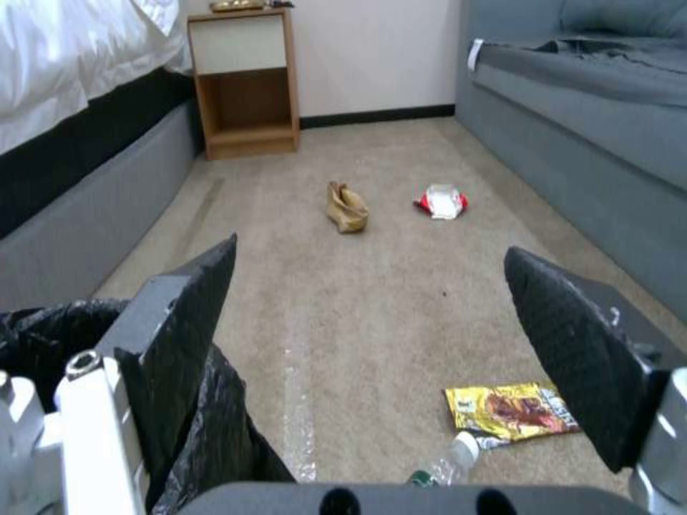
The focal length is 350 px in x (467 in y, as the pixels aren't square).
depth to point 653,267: 70.5 centimeters
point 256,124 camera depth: 168.7 centimeters
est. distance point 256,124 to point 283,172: 43.1 centimeters
